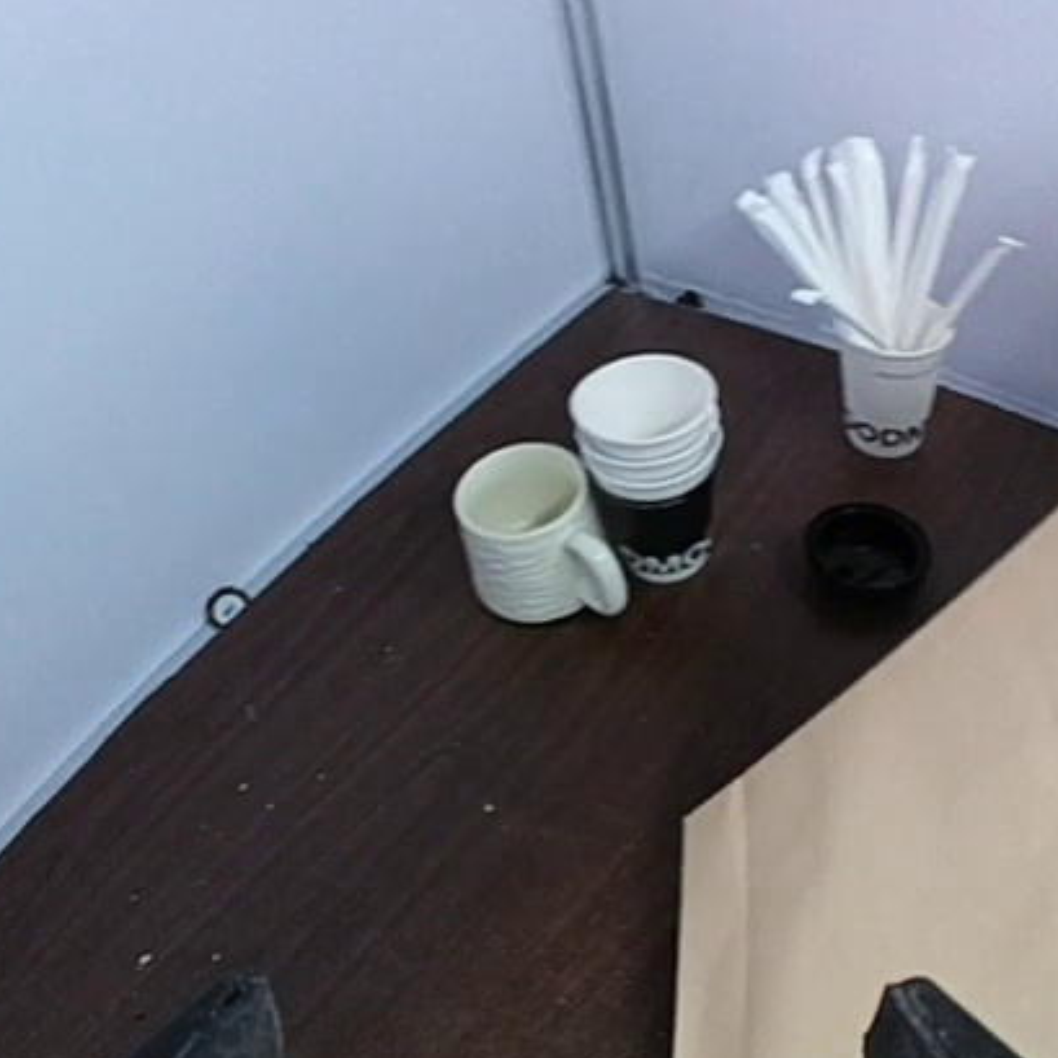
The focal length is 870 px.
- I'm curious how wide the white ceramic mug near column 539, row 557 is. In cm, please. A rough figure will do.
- 9 cm.
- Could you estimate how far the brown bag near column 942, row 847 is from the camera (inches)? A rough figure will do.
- 10 in.
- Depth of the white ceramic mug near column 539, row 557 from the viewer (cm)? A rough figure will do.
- 56 cm.
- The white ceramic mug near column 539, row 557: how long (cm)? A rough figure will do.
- 12 cm.
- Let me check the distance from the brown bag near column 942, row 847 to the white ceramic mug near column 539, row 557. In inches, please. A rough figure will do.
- 14 in.
